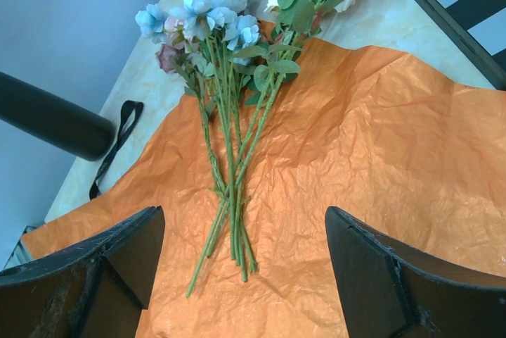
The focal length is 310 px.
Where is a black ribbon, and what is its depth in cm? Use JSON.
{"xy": [131, 105], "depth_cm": 62.1}
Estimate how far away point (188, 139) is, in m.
0.498
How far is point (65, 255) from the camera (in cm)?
8.5
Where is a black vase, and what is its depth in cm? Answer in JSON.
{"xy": [40, 113], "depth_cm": 53.9}
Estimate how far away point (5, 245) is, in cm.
72.0
